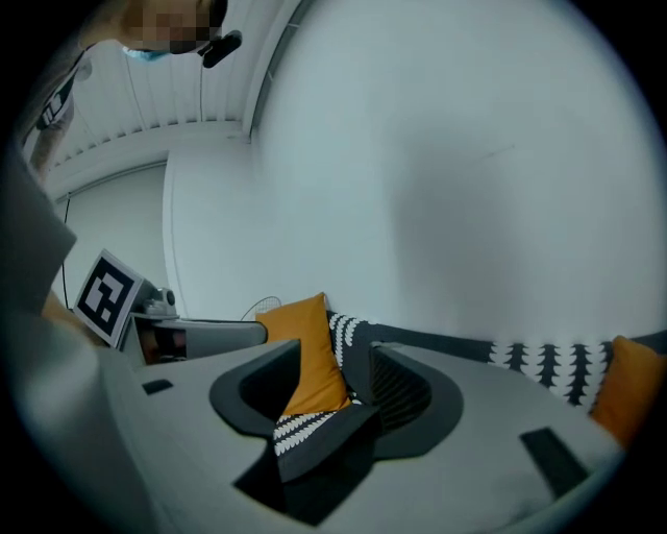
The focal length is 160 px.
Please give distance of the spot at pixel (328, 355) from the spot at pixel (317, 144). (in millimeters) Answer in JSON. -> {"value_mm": 904}
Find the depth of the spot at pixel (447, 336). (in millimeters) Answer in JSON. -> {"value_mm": 315}
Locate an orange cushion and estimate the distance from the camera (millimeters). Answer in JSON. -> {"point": [307, 349], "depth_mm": 570}
